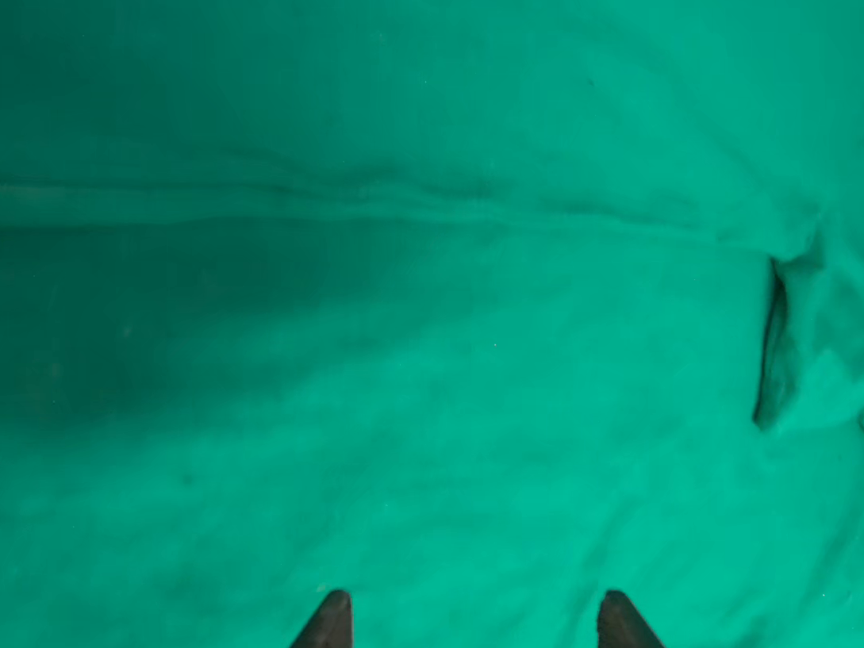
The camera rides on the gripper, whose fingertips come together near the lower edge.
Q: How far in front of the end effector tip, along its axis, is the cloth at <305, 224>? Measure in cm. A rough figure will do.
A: 7cm.
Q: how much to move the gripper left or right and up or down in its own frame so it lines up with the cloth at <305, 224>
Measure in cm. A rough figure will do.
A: Left by 4cm; up by 5cm.
